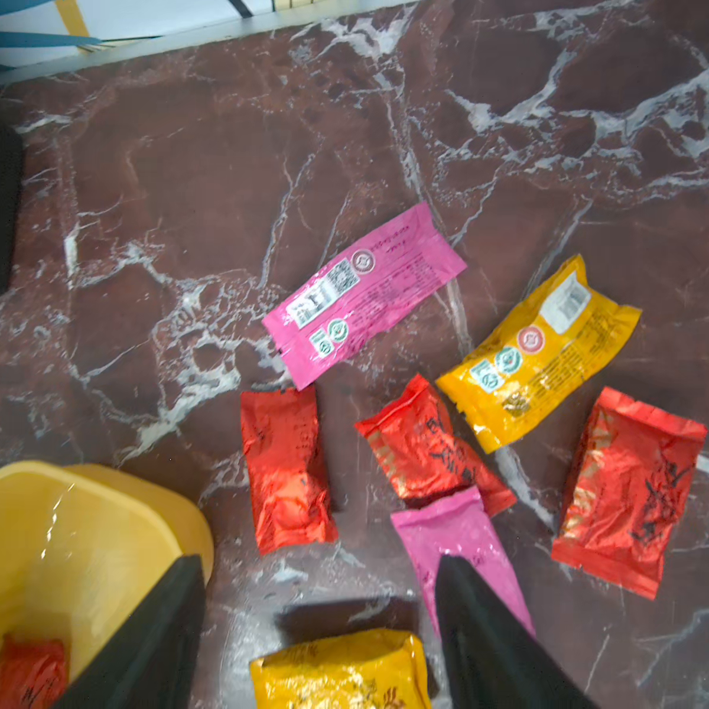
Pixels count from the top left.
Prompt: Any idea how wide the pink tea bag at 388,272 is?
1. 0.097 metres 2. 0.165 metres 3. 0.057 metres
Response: 3

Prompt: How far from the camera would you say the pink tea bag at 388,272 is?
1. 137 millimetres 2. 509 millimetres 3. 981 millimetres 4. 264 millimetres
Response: 4

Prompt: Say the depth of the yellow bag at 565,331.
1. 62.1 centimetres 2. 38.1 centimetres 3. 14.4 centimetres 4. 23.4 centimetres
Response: 4

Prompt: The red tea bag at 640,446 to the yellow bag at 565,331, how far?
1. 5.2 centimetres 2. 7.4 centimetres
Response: 2

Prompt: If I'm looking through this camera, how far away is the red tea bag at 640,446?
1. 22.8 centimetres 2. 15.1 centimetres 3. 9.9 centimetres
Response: 1

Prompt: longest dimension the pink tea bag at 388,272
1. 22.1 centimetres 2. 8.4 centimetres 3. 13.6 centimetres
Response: 3

